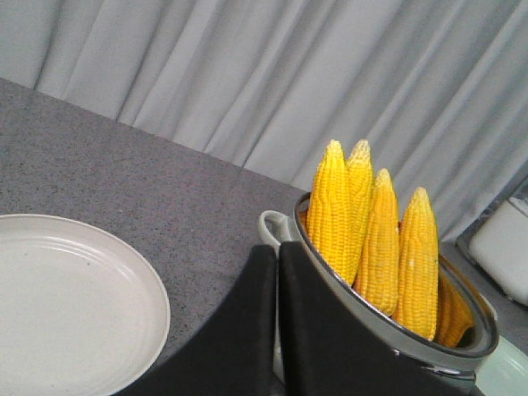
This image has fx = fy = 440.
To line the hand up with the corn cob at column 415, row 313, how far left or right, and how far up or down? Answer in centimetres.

Jog 15.7 centimetres right and 25.8 centimetres down.

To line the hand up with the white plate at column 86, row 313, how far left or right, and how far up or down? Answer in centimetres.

Jog 15.8 centimetres left and 18.6 centimetres down.

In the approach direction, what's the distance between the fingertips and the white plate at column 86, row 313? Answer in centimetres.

20.6 centimetres ahead.

